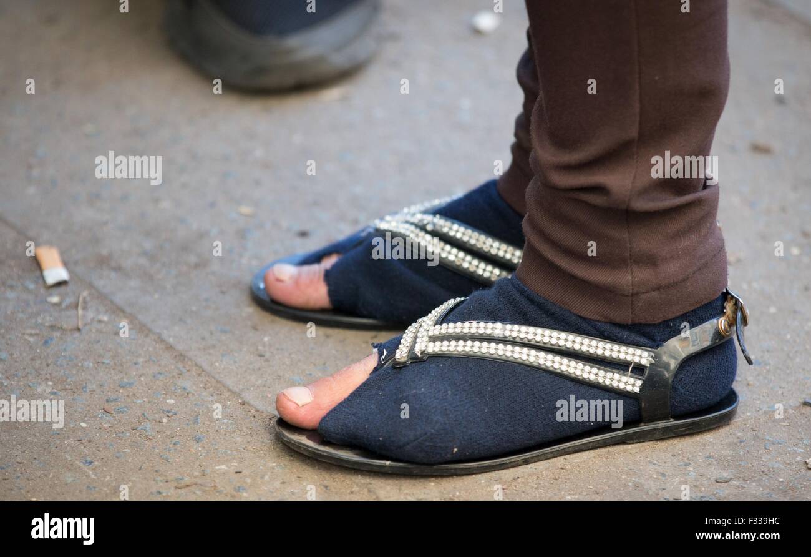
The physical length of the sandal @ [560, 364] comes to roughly 25 cm.
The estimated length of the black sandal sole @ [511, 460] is 23 cm.
